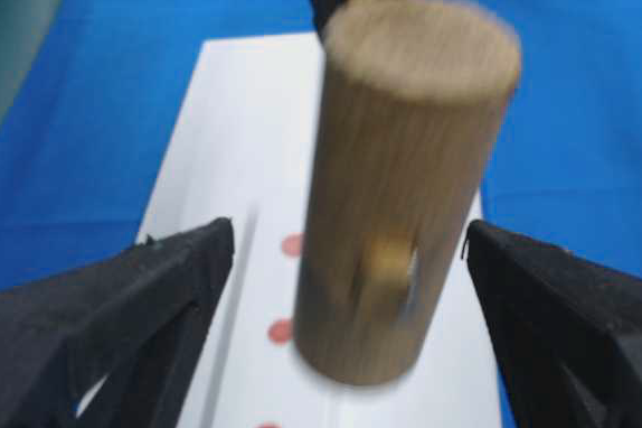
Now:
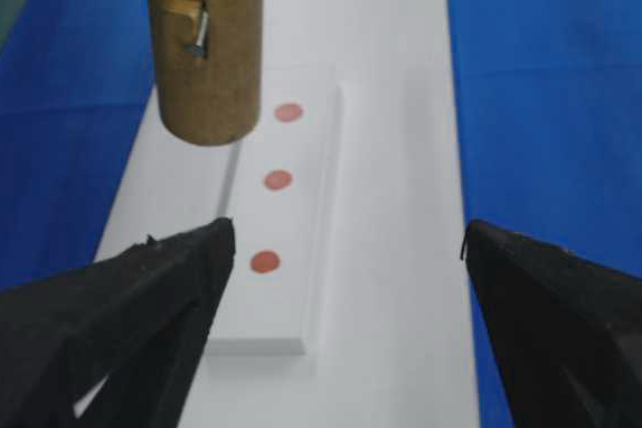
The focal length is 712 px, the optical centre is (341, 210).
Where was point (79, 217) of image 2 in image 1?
hidden
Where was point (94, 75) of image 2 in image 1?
[84, 188]
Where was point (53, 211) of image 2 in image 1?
hidden
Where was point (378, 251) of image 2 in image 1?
[399, 424]
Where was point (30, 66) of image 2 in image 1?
[16, 175]
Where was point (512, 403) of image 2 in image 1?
on the gripper
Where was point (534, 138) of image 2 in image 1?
hidden
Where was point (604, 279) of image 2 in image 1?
on the gripper
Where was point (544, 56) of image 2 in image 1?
[581, 177]
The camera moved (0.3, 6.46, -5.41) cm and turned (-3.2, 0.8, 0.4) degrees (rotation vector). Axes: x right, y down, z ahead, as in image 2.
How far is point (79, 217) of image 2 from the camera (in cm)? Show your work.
Same point in image 1: hidden, so can't triangulate
Depth ≈ 47.5 cm
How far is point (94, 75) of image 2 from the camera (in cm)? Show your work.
Same point in image 1: (84, 188)
Lens distortion: small
Corrected for the turn = (84, 188) rotated by (3.2, -0.8, -0.4) degrees = (72, 150)
Disparity in y = 150 − 75 = 75 px
Pixels from centre = 150 − 210 = -60 px
Depth = (focal length × move down − pixels from centre × move ahead) ÷ disparity = (712 × 6.46 − (-60) × (-5.41)) ÷ 75 = (4599.52 − 324.6) ÷ 75 = 4274.92 ÷ 75 = 57.0 cm
